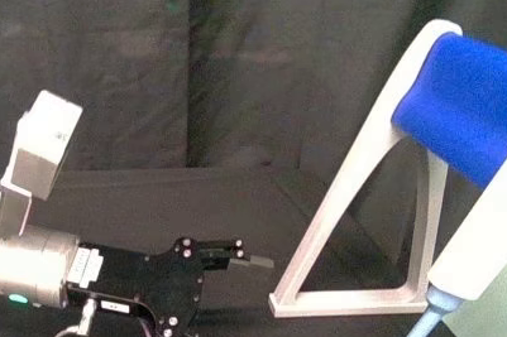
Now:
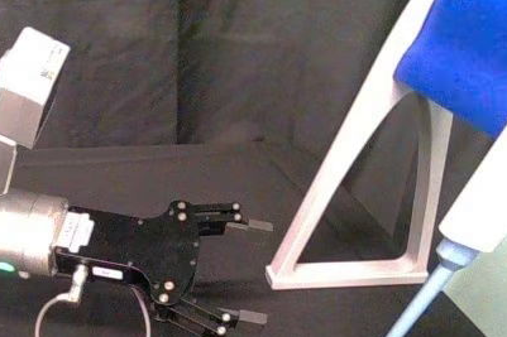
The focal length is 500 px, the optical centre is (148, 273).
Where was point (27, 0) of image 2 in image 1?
[43, 33]
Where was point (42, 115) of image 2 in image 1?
[56, 169]
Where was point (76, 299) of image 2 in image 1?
[85, 332]
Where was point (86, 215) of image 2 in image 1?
[96, 250]
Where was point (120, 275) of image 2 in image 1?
[127, 309]
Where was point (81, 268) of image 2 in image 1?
[90, 302]
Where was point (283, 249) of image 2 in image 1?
[286, 278]
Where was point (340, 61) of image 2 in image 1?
[347, 89]
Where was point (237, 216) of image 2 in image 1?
[239, 253]
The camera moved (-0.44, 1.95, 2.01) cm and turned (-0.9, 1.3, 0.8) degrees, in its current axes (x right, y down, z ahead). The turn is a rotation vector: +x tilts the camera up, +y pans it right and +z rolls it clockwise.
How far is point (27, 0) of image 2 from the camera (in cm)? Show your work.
Same point in image 1: (43, 33)
Lens distortion: small
With the camera's turn undone = (43, 33) rotated by (0.9, -1.3, -0.8) degrees = (27, 24)
Disparity in y = 24 - 0 = 24 px
Pixels from centre = 24 - 273 = -249 px
Depth = (focal length * move down - pixels from centre * move ahead) / disparity = (500 * 1.95 - (-249) * 2.01) / 24 = (975 - (-500.49)) / 24 = 1475.49 / 24 = 61.5 cm
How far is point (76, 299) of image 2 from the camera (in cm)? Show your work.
Same point in image 1: (85, 332)
Lens distortion: small
With the camera's turn undone = (85, 332) rotated by (0.9, -1.3, -0.8) degrees = (74, 325)
Disparity in y = 325 - 299 = 26 px
Pixels from centre = 325 - 273 = 52 px
Depth = (focal length * move down - pixels from centre * move ahead) / disparity = (500 * 1.95 - 52 * 2.01) / 26 = (975 - 104.52) / 26 = 870.48 / 26 = 33.5 cm
